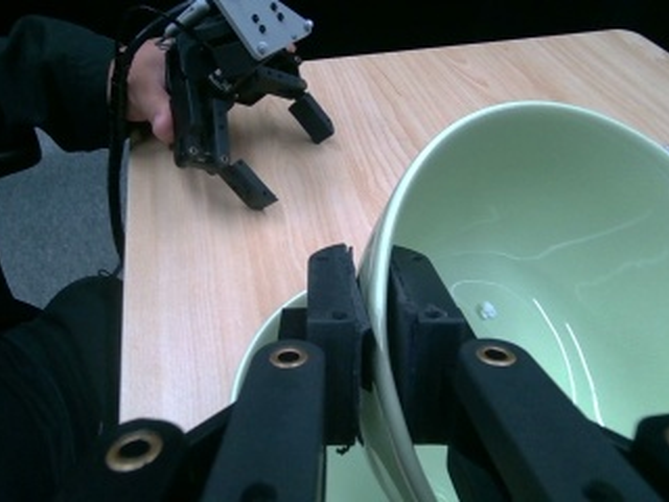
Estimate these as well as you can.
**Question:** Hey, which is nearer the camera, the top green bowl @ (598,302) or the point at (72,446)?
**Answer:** top green bowl @ (598,302)

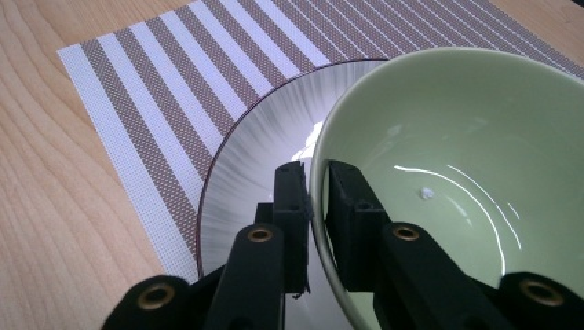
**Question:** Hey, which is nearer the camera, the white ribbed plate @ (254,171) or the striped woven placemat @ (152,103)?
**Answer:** white ribbed plate

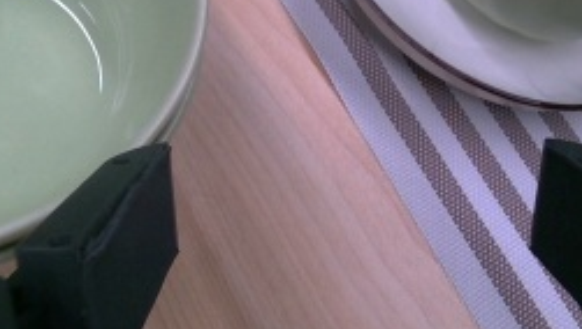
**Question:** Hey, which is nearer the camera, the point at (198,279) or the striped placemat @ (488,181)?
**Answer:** point at (198,279)

